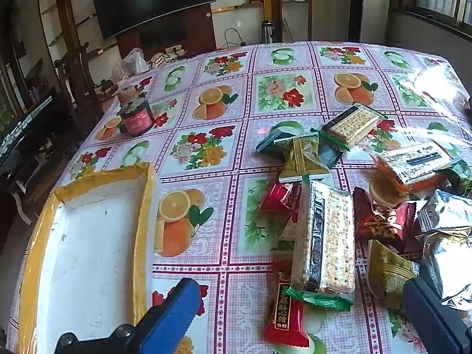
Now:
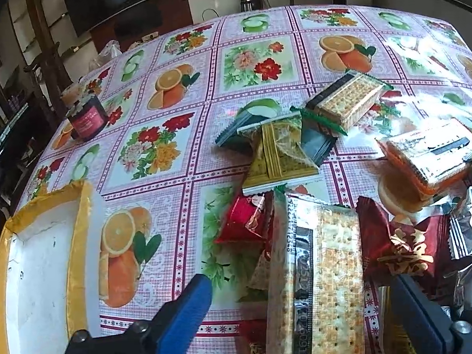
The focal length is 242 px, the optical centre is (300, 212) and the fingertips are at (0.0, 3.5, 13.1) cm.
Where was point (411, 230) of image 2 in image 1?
[386, 208]
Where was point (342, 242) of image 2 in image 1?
[342, 210]
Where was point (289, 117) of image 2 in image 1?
[310, 135]
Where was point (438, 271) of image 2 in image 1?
[407, 237]
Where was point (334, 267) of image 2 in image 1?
[336, 223]
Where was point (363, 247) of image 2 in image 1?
[355, 216]
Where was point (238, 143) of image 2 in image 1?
[273, 151]
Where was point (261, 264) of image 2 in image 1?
[289, 225]
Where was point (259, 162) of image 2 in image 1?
[291, 162]
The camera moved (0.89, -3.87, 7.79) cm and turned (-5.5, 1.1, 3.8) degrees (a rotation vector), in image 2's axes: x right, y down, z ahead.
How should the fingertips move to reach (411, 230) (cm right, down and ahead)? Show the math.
In image 1: (386, 208)
Lens distortion: small
Corrected for the turn = (386, 208) rotated by (5.5, -1.1, -3.8) degrees = (380, 179)
Shift in y = 179 − 230 = -51 px
Pixels from centre = 179 − 212 = -33 px
Depth = (focal length × move down − pixels from centre × move ahead) ÷ shift = (242 × (-3.87) − (-33) × 7.79) ÷ (-51) = (-936.54 − (-257.07)) ÷ (-51) = -679.47 ÷ (-51) = 13.3 cm
Right of the camera ≈ 6.6 cm
Down from the camera ≈ 1.1 cm
From the fingertips = (right, down, depth) − fingertips = (6.6, 1.1, 13.3) − (0.0, 3.5, 13.1) = (6.6, -2.4, 0.2) cm
Between the fingers? no
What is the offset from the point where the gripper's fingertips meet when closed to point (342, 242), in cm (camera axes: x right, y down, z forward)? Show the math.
In image 1: (342, 210)
Lens distortion: small
Corrected for the turn = (342, 210) rotated by (5.5, -1.1, -3.8) degrees = (336, 184)
Shift in y = 184 − 242 = -58 px
Pixels from centre = 184 − 212 = -28 px
Depth = (focal length × move down − pixels from centre × move ahead) ÷ shift = (242 × (-3.87) − (-28) × 7.79) ÷ (-58) = (-936.54 − (-218.12)) ÷ (-58) = -718.42 ÷ (-58) = 12.4 cm
Right of the camera = (x − centre x) × depth ÷ focal length = (342 − 300) × 12.4 ÷ 242 = 2.2 cm
Down from the camera = (y − centre y) × depth ÷ focal length = (242 − 212) × 12.4 ÷ 242 = 1.5 cm
From the fingertips = (right, down, depth) − fingertips = (2.2, 1.5, 12.4) − (0.0, 3.5, 13.1) = (2.2, -2.0, -0.7) cm
Between the fingers? no
